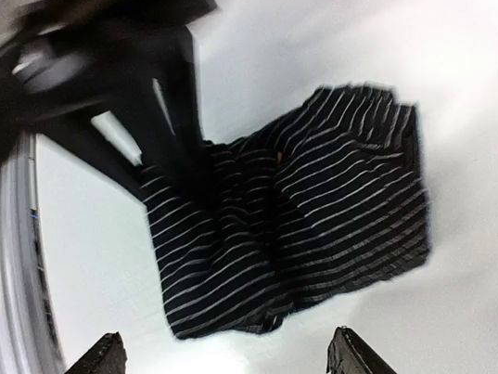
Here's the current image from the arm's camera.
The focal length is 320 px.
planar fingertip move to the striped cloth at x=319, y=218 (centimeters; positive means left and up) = (-4, 2)
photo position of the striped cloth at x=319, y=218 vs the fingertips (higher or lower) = higher
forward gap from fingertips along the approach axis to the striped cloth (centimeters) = 5
